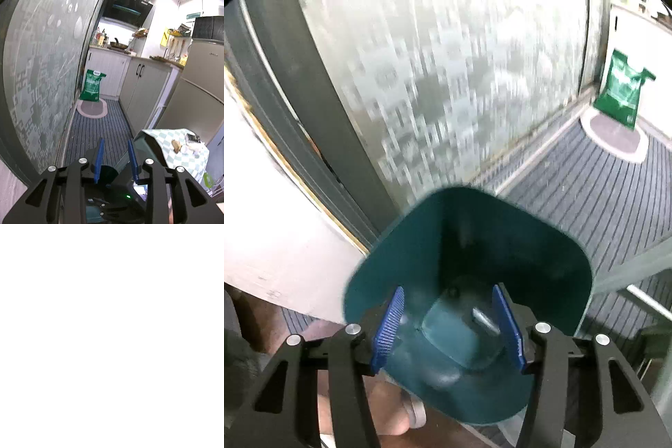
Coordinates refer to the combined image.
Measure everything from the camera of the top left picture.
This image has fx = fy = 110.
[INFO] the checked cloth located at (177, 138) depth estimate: 36.4cm
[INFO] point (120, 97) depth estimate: 159.5cm
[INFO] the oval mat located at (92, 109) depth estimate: 125.4cm
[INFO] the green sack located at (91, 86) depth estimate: 134.7cm
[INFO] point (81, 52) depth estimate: 81.7cm
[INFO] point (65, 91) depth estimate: 57.4cm
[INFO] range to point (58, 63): 34.8cm
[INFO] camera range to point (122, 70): 139.7cm
